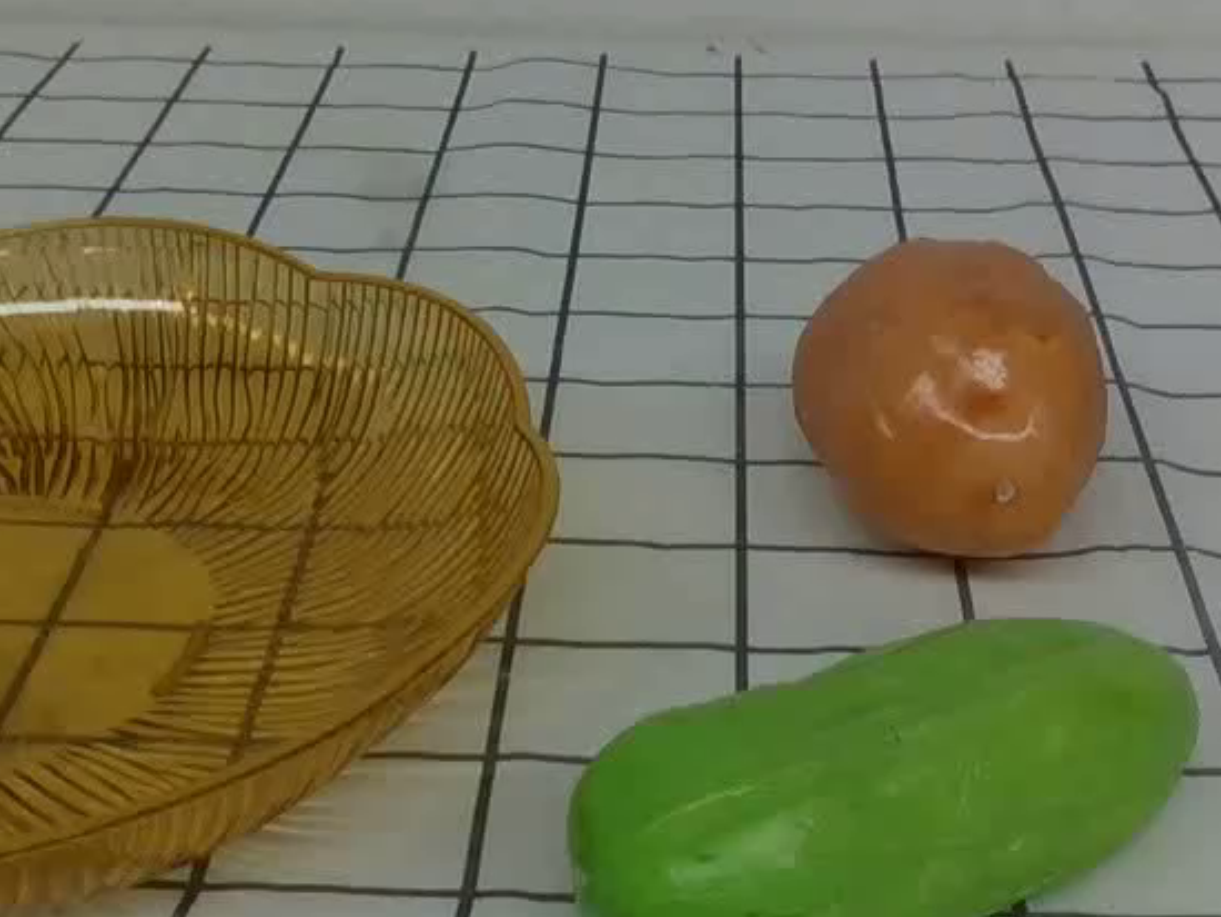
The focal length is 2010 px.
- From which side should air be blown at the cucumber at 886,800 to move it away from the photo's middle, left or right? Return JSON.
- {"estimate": "left"}
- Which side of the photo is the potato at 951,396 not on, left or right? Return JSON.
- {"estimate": "left"}
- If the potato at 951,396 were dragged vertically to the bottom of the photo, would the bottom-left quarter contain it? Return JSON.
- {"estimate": "no"}
